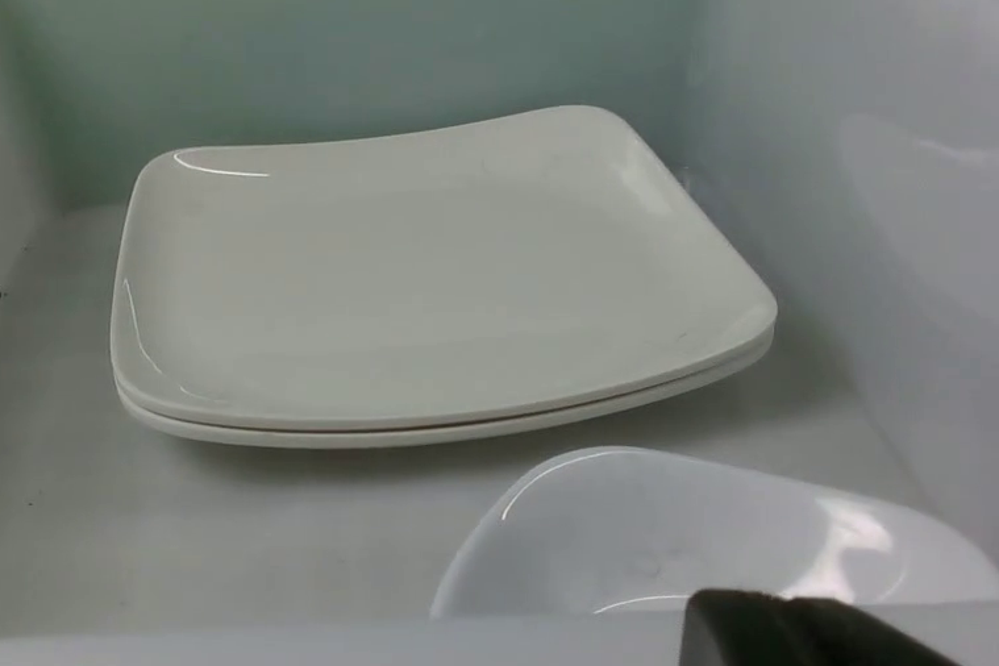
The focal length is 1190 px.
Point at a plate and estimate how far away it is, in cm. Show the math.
Position in the image: (477, 273)
Edges: (114, 311), (727, 241)
Size in the image = √((727 - 114)² + (311 - 241)²) = 617 px
Real size ≈ 23.4 cm
Depth = focal length · real size / size in the image = 1190 · 23.4 / 617 = 45.1 cm
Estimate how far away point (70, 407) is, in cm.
44.3
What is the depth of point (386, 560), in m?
0.360
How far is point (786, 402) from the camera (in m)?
0.412
